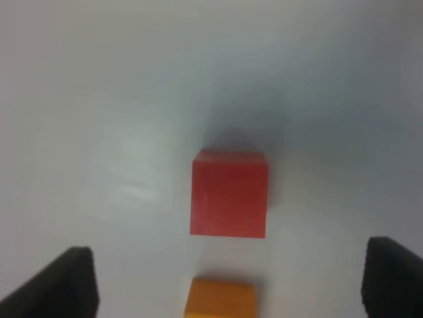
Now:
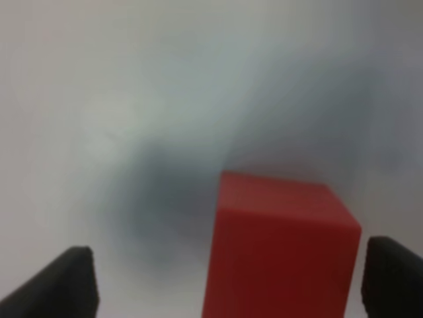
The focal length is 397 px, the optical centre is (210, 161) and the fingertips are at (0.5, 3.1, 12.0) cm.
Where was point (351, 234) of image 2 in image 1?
[265, 170]
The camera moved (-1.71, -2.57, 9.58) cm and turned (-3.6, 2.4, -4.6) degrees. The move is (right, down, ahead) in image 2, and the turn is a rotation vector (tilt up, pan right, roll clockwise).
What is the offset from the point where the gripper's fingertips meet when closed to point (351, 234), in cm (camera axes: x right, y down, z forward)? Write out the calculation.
Same point in image 1: (265, 170)
Lens distortion: small
Corrected for the turn = (265, 170) rotated by (3.6, -2.4, 4.6) degrees = (248, 149)
Disparity in x = 248 - 351 = -103 px
Pixels from centre = 248 - 210 = 38 px
Depth = (focal length * move right - pixels from centre * move ahead) / disparity = (397 * (-1.71) - 38 * 9.58) / (-103) = (-678.87 - 364.04) / (-103) = -1042.91 / (-103) = 10.1 cm
Right of the camera = (x - centre x) * depth / focal length = (351 - 210) * 10.1 / 397 = 3.6 cm
Down from the camera = (y - centre y) * depth / focal length = (234 - 161) * 10.1 / 397 = 1.9 cm
From the fingertips = (right, down, depth) - fingertips = (3.6, 1.9, 10.1) - (0.5, 3.1, 12.0) = (3.1, -1.2, -1.9) cm
Between the fingers? no
